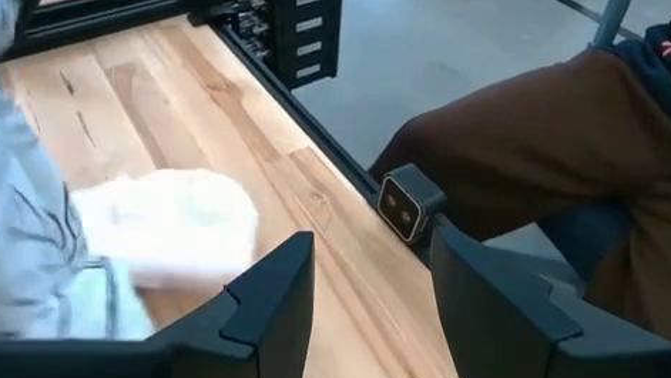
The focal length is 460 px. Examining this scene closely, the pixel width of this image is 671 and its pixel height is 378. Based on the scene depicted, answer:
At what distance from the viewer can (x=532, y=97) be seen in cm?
67.4

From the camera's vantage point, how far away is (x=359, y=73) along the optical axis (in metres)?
1.661

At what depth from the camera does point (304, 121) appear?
0.475m

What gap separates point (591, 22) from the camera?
78.14 inches

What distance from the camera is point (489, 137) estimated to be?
0.679 m

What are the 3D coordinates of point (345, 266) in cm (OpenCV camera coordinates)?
(0.8, 6.0, 36.7)

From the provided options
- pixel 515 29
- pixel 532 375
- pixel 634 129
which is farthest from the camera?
pixel 515 29

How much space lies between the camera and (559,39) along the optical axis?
6.152ft

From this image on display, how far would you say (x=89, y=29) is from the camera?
54.8cm

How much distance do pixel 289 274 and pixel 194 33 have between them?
563mm

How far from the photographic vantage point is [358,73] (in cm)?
166.0

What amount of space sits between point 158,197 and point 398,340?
218 mm

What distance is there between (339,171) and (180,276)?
168 mm

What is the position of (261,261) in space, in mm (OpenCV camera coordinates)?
(-13, 13, 85)

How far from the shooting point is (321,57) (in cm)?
77.2

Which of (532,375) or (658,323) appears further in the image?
(658,323)

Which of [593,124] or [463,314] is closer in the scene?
[463,314]

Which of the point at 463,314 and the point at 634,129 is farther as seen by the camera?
the point at 634,129

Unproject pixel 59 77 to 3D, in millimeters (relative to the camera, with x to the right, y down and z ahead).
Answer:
(-307, -123, 504)

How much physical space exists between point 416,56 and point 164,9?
1.309 meters

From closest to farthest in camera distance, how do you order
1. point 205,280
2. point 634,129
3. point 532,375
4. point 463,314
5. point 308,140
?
1. point 532,375
2. point 463,314
3. point 205,280
4. point 308,140
5. point 634,129

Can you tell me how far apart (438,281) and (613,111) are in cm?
64.6

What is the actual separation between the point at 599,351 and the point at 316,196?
14.17 inches
